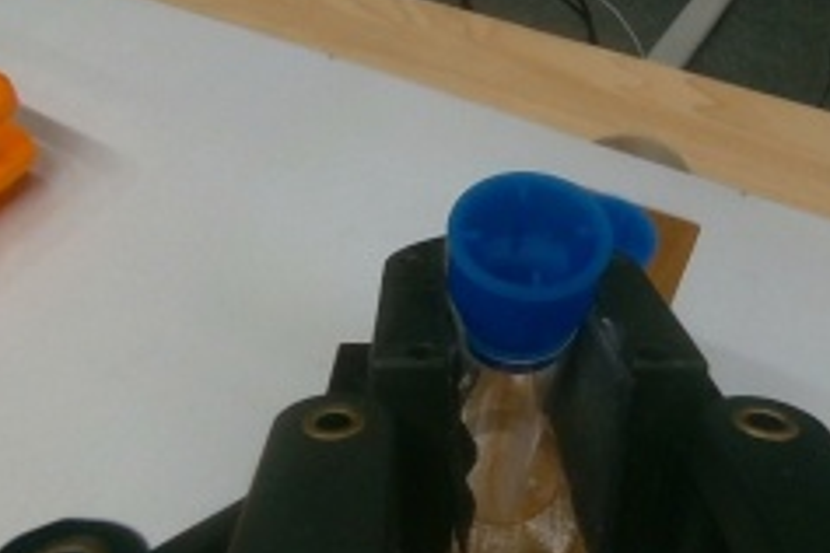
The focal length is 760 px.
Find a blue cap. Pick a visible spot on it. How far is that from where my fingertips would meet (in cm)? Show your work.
Where the fingertips would meet: pixel (489, 309), depth ≈ 11.2 cm
Blue cap: pixel (527, 225), depth ≈ 8.4 cm
Ahead = object depth − fingertip depth = 8.4 − 11.2 = -2.8 cm
Right of the fingertips ≈ 0.2 cm
Down from the fingertips ≈ -1.1 cm
Total distance = √(ahead² + right² + down²) = √((-2.8)² + 0.2² + (-1.1)²) = 3.0 cm
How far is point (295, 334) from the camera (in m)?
0.262
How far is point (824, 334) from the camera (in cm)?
25.4
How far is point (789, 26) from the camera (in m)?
1.498
